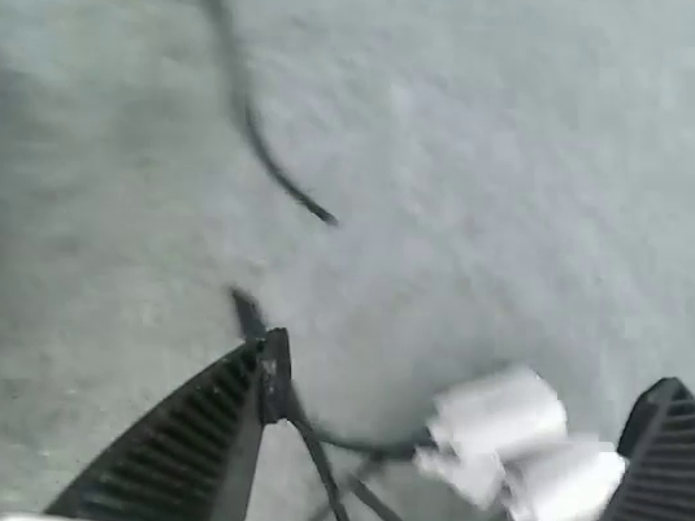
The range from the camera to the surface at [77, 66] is 0.21 meters.
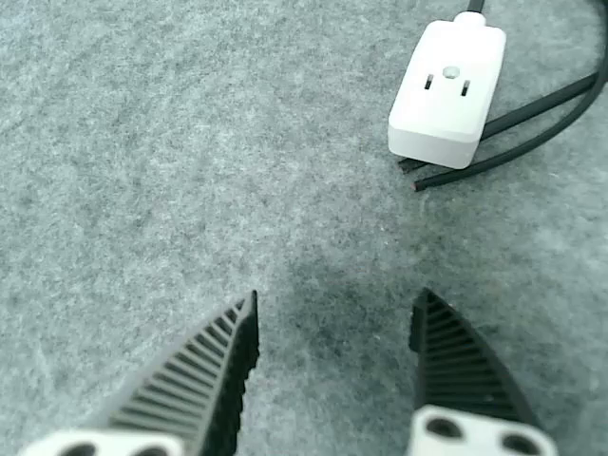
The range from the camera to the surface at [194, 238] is 0.16 meters.
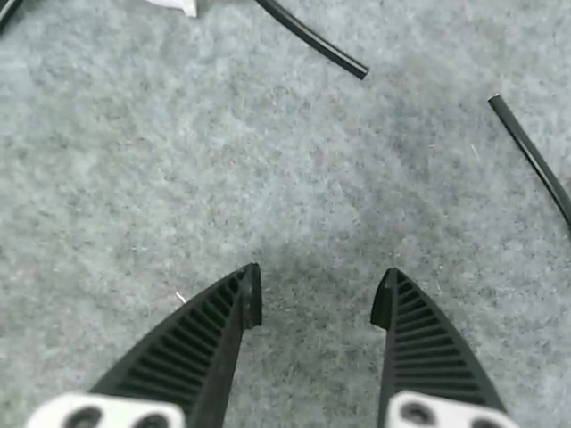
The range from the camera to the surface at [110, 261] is 0.13 meters.
